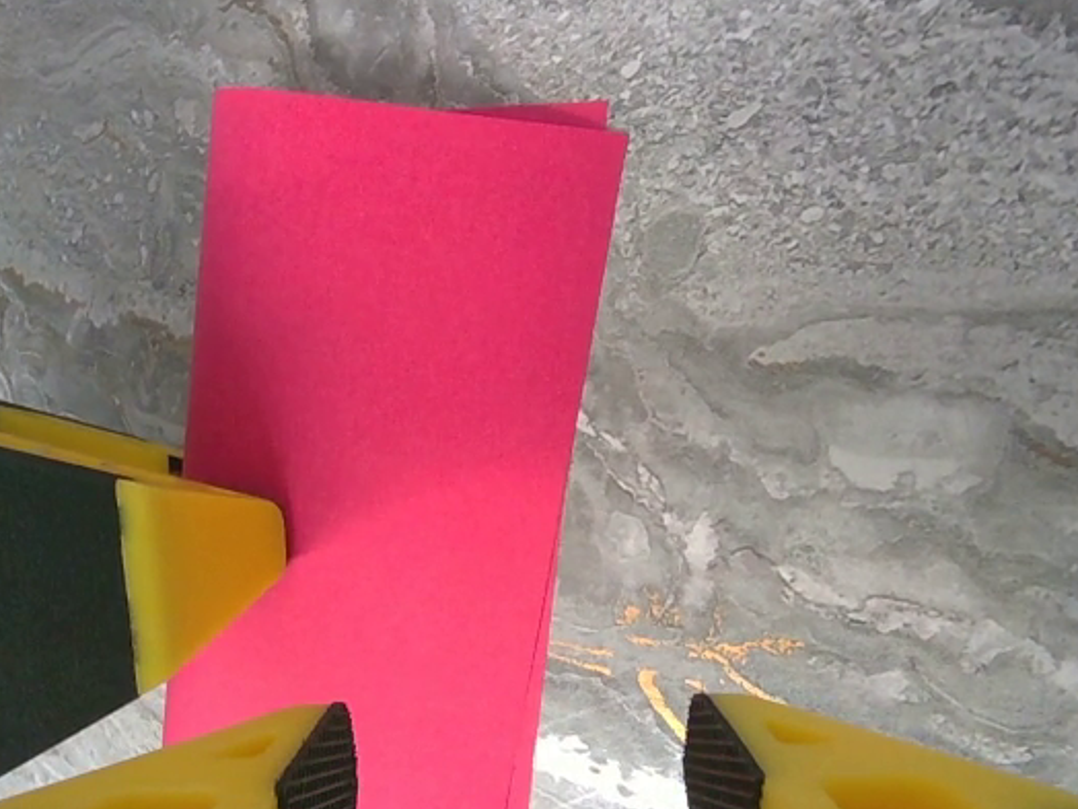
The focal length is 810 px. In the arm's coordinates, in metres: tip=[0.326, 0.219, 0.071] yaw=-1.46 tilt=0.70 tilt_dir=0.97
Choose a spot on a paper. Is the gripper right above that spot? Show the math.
Paper: pixel (406, 258)
Where the gripper would land: (693, 628)
Gap right in the image ≈ -0.053 m
Gap up in the image ≈ 0.070 m
Image right, in the arm's axes = (cos(yaw), sin(yaw)) = (cos(-1.46), sin(-1.46)) = (0.111, -0.994)
Image up, in the arm's axes = (-sin(yaw), cos(yaw)) = (0.994, 0.111)
Move = gap right · image right + gap up · image up = -0.053 · (0.111, -0.994) + 0.070 · (0.994, 0.111) = (0.064, 0.060) m
Target = tip + move = (0.326, 0.219) + (0.064, 0.060) = (0.390, 0.279) m
Distance to move = √(0.064² + 0.060²) = 0.088 m
Lined up (within 0.02 m)? 0.088 ≥ 0.02, so no
